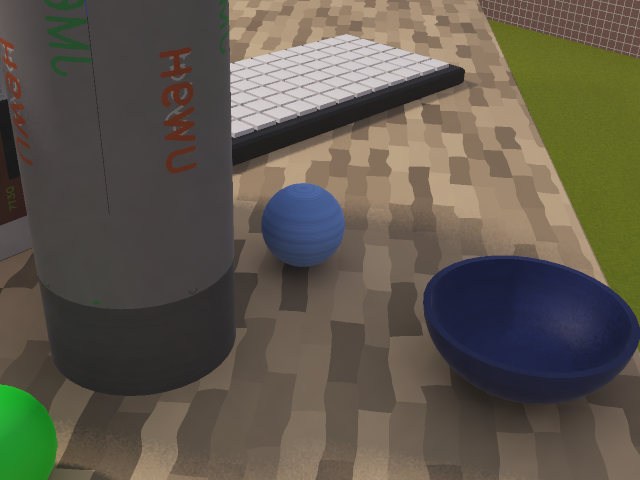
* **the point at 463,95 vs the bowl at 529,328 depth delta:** 27.6 centimeters
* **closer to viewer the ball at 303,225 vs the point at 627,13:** the ball at 303,225
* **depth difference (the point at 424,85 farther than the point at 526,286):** 25.6 centimeters
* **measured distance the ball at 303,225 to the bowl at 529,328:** 10.9 centimeters
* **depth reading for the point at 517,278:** 33.9 centimeters
